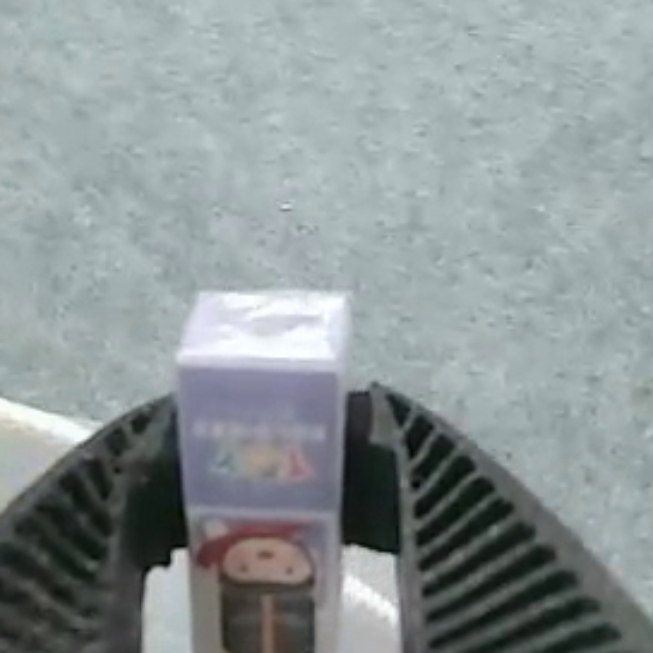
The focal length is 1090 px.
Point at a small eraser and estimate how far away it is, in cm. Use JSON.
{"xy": [262, 358], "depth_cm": 11.9}
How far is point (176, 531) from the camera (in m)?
0.130
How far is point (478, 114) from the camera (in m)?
0.448
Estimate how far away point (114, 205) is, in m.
0.427
